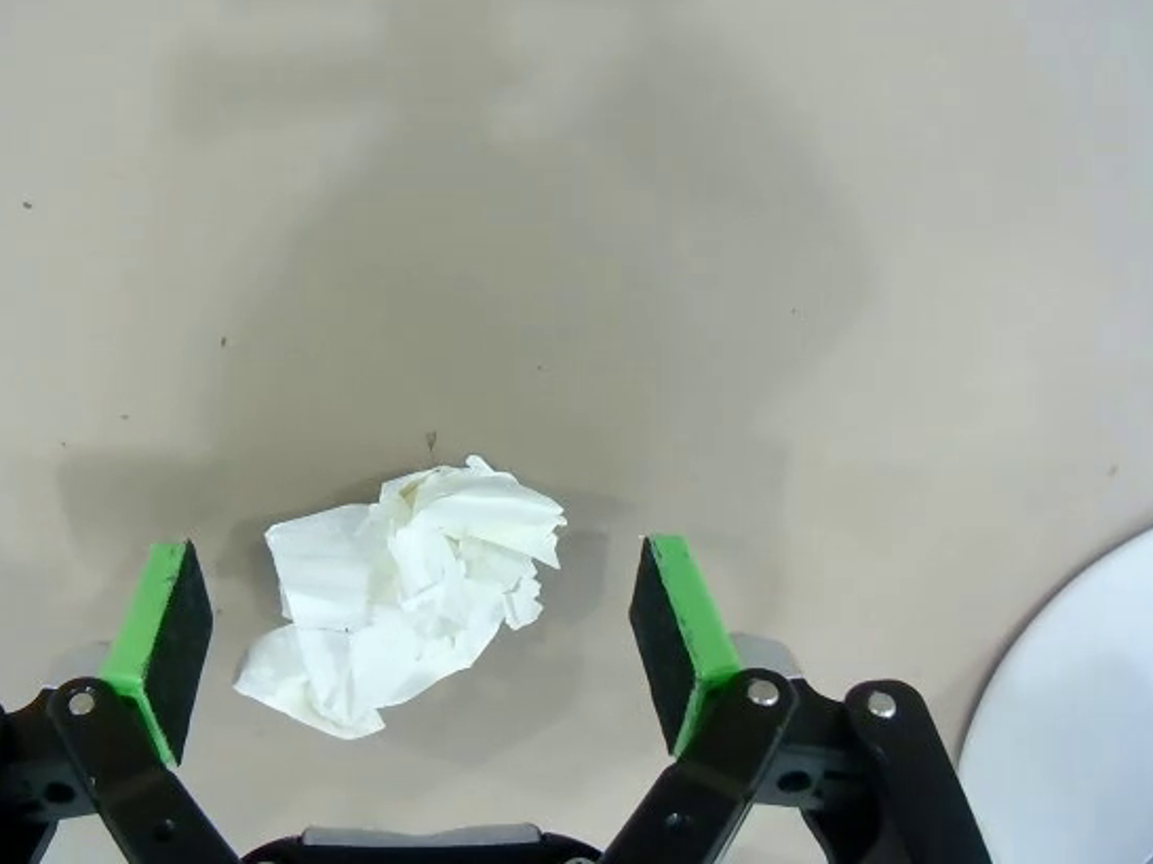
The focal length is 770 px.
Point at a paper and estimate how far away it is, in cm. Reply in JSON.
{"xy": [399, 588], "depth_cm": 12.4}
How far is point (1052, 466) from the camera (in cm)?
16.3
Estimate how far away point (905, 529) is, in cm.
16.5
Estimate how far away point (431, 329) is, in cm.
13.5
